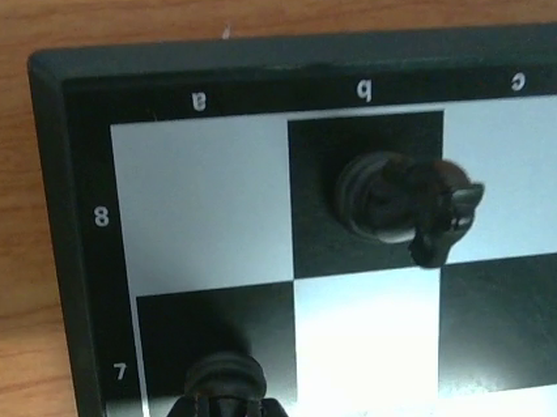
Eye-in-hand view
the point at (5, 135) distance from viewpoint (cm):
10.2
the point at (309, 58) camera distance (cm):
9.8
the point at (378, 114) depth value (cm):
10.2
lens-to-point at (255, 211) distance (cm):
10.0
